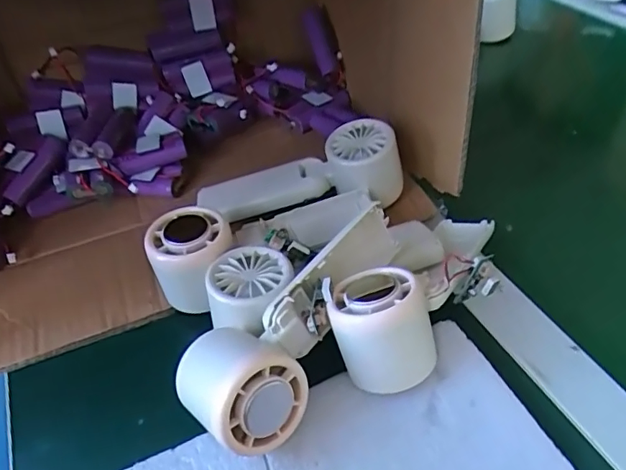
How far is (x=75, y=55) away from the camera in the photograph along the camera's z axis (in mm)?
492

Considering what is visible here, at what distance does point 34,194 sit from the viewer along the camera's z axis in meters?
0.453

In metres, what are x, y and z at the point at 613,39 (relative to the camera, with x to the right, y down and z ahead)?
(0.401, -0.260, 0.708)

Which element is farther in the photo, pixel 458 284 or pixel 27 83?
pixel 27 83

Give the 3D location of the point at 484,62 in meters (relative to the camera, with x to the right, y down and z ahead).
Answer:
(0.226, -0.228, 0.702)

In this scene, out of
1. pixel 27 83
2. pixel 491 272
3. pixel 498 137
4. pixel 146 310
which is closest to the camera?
pixel 491 272

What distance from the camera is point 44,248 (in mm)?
432

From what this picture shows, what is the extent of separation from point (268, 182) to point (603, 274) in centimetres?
102.0

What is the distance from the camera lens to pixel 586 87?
2.553 ft

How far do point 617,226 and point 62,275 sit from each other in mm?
1104

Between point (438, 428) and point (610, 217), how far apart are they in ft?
3.295

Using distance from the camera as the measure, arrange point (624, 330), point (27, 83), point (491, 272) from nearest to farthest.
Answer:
point (491, 272)
point (27, 83)
point (624, 330)

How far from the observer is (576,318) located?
1227mm

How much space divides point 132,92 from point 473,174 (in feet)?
1.919

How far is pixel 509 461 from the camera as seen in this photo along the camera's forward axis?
0.274 m

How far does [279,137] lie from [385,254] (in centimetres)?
22.4

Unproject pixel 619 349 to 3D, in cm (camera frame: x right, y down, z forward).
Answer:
(73.5, 27.4, 125.2)

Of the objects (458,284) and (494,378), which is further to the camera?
(458,284)

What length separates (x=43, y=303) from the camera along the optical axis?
397 millimetres

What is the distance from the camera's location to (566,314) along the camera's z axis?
4.013 ft

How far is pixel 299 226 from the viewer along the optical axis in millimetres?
406

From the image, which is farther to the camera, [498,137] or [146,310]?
[498,137]

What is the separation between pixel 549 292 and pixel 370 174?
3.105 ft
